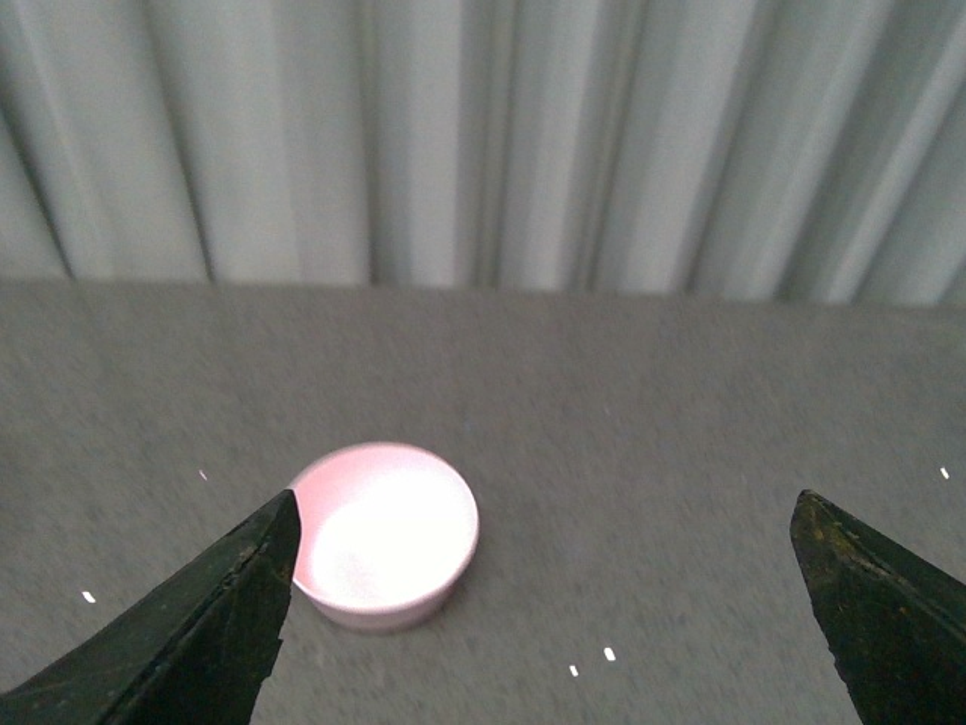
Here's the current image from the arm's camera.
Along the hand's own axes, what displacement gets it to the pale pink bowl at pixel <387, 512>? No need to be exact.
The TCP reaches the pale pink bowl at pixel <387, 512> after a tool-frame translation of 8 cm left, 23 cm down and 24 cm forward.

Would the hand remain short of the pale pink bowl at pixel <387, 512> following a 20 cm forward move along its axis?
Yep

